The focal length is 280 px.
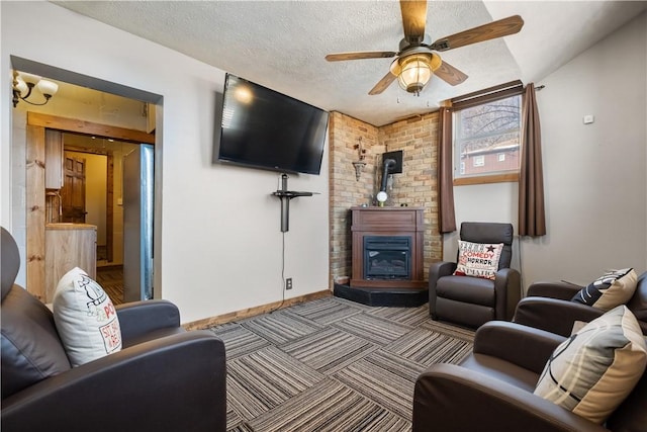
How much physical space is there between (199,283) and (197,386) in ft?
5.78

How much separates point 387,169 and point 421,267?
1.50 m

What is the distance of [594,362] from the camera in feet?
2.42

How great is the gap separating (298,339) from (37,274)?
9.51 feet

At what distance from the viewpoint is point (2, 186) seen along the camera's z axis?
178cm

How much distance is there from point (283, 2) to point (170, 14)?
844mm

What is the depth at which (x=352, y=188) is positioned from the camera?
408 cm

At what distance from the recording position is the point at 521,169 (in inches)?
117

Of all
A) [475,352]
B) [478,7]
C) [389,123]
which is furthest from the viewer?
[389,123]

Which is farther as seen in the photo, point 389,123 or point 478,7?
point 389,123

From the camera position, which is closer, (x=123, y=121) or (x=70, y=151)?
(x=123, y=121)

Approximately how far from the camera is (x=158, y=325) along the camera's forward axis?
154 cm

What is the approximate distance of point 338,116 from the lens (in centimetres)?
386

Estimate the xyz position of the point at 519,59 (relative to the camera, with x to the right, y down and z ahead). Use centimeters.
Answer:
(176, -141, 252)

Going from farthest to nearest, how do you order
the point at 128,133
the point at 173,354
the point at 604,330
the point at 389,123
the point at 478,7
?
the point at 389,123 > the point at 128,133 > the point at 478,7 > the point at 173,354 > the point at 604,330

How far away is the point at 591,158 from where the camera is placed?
8.41 feet

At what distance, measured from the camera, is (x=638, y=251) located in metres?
2.29

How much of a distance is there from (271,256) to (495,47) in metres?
2.95

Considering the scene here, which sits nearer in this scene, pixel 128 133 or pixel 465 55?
pixel 465 55

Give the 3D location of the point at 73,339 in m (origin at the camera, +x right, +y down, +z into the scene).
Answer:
(-0.90, 0.44, 1.00)

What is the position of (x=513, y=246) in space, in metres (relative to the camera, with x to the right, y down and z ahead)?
(2.13, 0.34, 3.13)

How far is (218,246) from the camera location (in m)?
2.82

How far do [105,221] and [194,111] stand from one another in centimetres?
435
